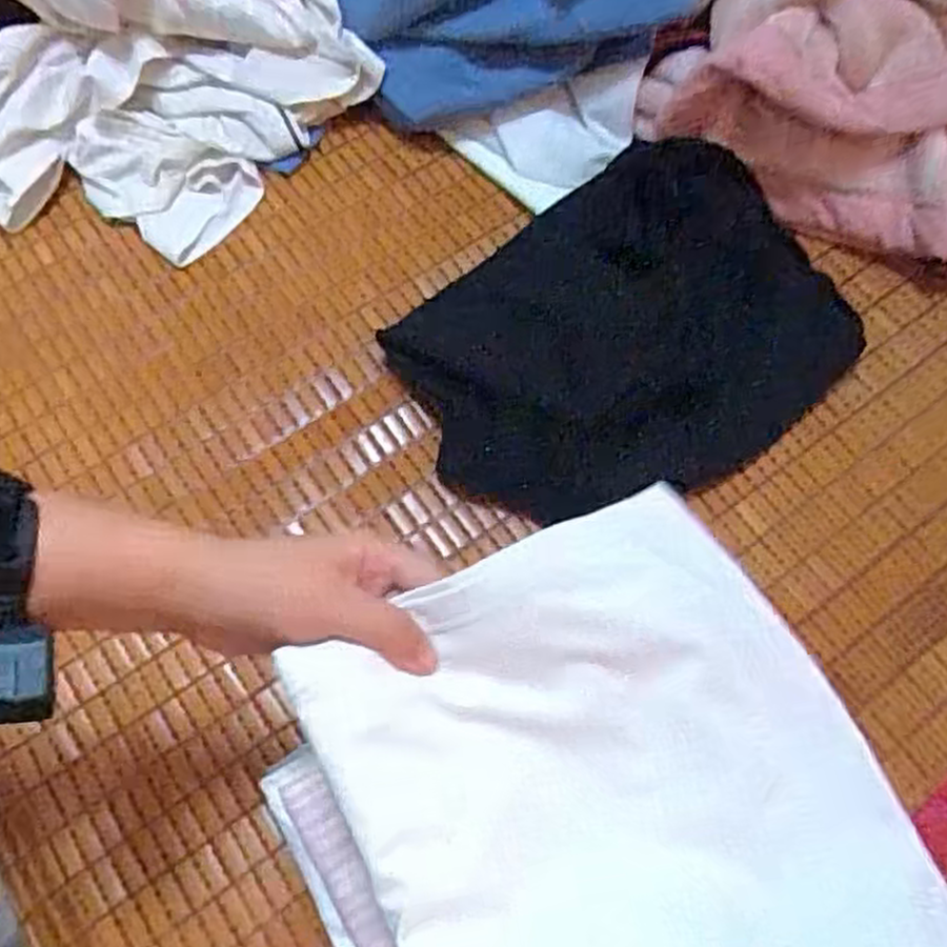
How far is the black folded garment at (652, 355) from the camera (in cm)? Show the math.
Endpoints: (445, 488), (792, 234)
True size ≈ 33.8 cm
Apparent size = √((792 − 445)² + (488 − 234)²) = 430 px
Focal length ≈ 830 px
Depth = focal length × true size ÷ apparent size = 830 × 33.8 ÷ 430 = 65.2 cm
